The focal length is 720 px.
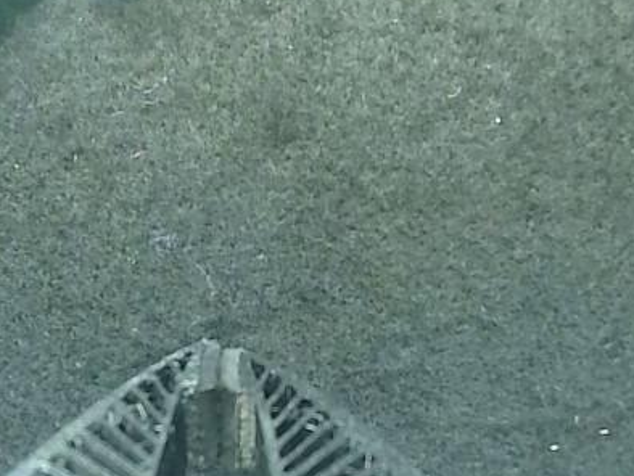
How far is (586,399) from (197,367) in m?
0.080

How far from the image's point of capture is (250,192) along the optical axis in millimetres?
165

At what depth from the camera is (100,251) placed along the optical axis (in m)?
0.165

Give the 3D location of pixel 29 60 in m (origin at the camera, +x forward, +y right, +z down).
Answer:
(0.176, -0.070, -0.043)

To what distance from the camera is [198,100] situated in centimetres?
17.0

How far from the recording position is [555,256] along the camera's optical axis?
0.157 metres

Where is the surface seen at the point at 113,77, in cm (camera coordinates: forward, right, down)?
(17.3, -4.9, -3.8)

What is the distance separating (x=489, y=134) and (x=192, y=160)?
0.220ft

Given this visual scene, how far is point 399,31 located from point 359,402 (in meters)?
0.084

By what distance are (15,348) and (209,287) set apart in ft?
0.155

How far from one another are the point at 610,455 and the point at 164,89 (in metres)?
0.126

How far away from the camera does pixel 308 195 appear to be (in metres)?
0.164

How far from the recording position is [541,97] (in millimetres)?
164

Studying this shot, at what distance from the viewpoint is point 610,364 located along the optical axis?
0.152 m

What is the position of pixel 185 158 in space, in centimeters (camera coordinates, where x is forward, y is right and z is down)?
(16.8, -3.0, -1.9)

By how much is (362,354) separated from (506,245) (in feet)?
0.127

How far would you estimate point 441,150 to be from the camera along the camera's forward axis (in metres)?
0.163

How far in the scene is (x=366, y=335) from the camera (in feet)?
0.516
